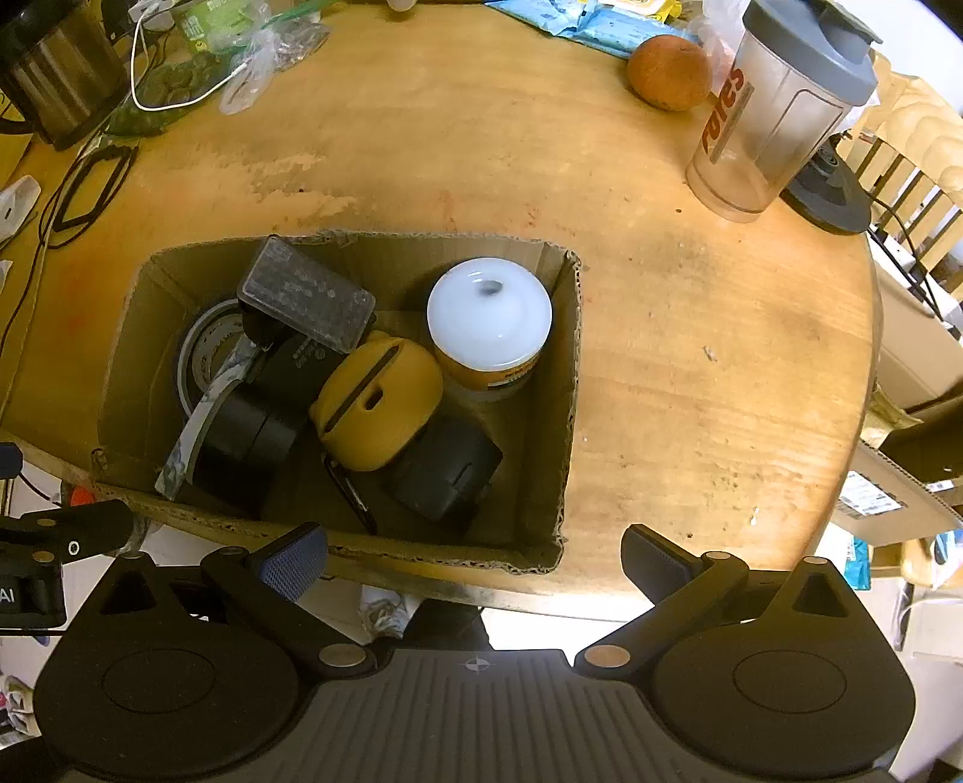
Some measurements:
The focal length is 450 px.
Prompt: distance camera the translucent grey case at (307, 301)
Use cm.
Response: around 20.3 cm

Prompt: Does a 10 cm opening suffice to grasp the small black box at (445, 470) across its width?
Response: yes

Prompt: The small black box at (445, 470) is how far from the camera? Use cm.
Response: around 19.9 cm

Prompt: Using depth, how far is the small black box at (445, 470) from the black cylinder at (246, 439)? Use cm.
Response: around 9.4 cm

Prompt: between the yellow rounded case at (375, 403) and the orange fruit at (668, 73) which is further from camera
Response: the orange fruit

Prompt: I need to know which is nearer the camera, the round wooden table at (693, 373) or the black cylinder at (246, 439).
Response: the black cylinder

